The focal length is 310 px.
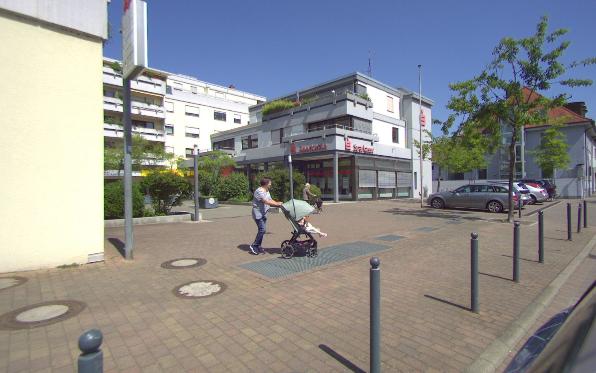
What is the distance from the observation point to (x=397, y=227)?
10089 mm

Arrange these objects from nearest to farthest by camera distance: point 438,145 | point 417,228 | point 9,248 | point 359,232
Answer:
point 9,248 < point 359,232 < point 417,228 < point 438,145

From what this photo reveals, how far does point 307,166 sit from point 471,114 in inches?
578

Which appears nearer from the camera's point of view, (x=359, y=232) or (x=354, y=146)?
(x=359, y=232)

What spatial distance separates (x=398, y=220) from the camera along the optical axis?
12.1 m

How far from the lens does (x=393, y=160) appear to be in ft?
86.2

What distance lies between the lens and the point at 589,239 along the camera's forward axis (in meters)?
8.40

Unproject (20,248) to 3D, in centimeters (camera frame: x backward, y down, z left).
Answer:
(-480, 99, 426)

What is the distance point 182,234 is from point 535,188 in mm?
23212

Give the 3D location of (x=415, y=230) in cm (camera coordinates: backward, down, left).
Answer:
(-962, 143, -380)

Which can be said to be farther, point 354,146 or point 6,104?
point 354,146

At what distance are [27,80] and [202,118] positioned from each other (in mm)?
37969

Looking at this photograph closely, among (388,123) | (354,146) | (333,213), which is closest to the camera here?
(333,213)

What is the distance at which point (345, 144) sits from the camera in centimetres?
2125

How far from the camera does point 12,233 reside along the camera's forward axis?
15.6ft

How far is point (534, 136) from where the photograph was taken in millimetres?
33282

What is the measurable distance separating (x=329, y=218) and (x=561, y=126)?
3304 cm

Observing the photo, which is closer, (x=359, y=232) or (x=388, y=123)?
(x=359, y=232)

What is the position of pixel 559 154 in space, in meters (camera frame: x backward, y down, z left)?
(-25.69, -2.31, -22.17)

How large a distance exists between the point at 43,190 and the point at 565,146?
41.5 metres

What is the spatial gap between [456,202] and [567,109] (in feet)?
85.6

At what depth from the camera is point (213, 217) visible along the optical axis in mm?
14170

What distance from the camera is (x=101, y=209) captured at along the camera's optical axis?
220 inches
